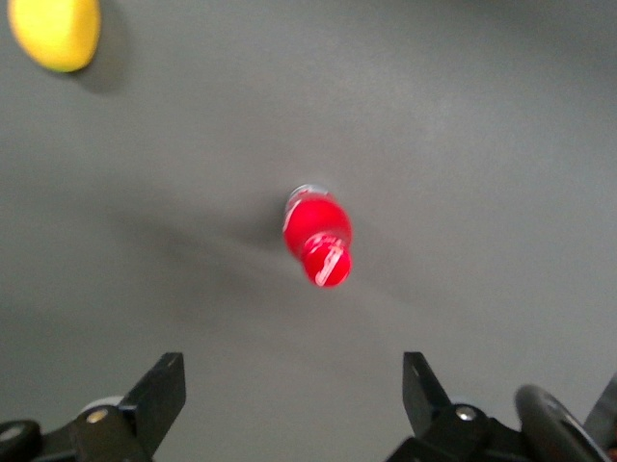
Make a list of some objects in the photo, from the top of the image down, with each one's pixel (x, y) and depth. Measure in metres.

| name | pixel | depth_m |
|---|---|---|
| yellow lemon | [63, 36] | 0.285 |
| red bottle | [305, 208] | 0.276 |

